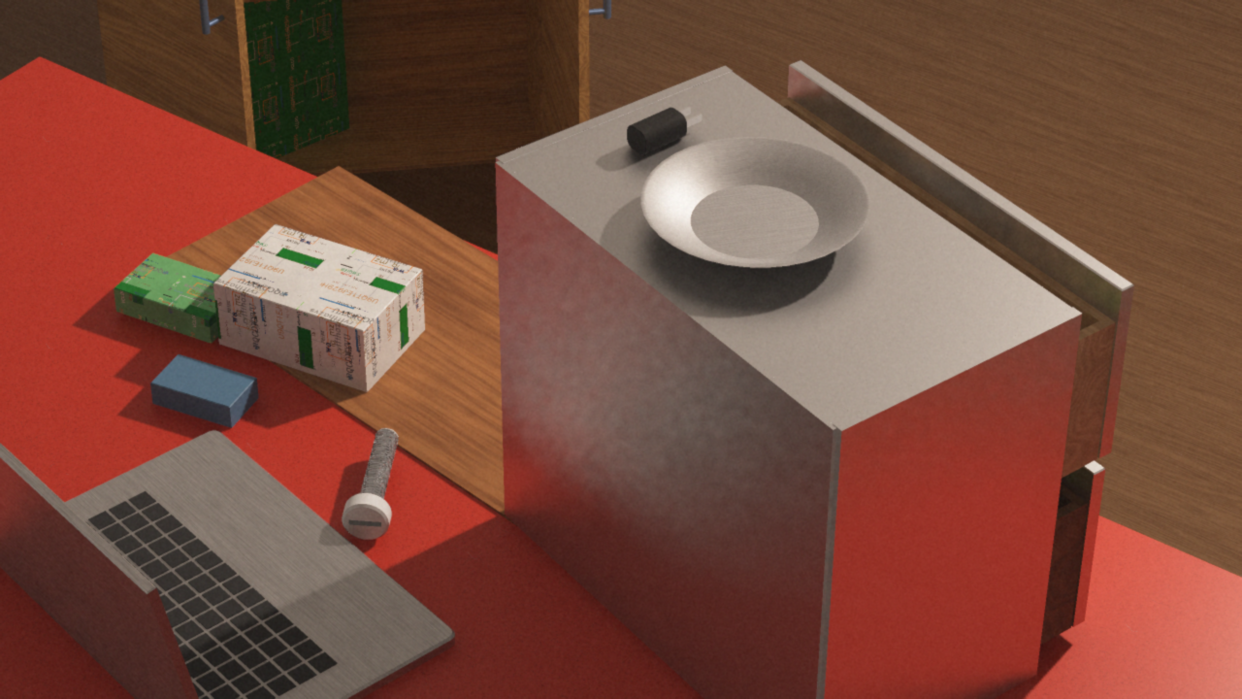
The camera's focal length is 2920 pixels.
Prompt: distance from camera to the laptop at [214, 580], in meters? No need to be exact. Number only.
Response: 2.3

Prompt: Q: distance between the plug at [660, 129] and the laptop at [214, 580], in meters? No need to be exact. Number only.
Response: 0.5

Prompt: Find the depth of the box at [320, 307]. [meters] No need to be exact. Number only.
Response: 2.5

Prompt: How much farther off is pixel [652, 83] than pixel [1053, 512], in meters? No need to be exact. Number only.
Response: 2.5

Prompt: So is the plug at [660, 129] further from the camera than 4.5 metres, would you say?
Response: no

